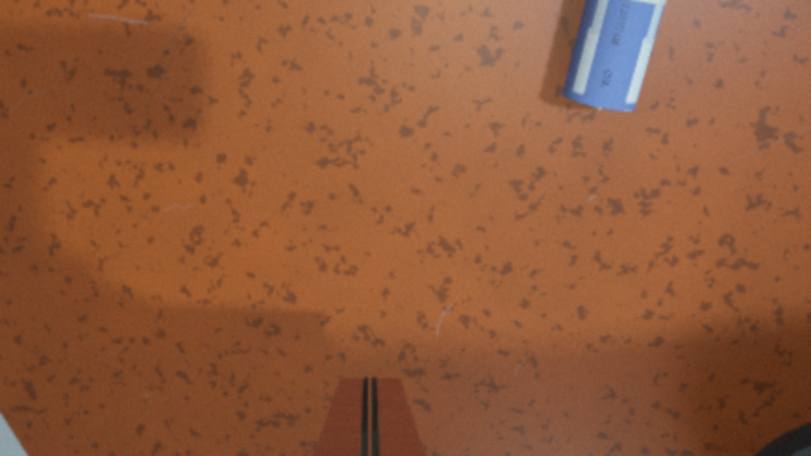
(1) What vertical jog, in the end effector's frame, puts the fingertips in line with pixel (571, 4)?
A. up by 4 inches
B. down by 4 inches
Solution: A
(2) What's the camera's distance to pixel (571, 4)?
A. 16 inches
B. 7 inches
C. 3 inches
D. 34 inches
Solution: B
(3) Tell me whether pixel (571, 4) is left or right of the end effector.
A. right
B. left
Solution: A
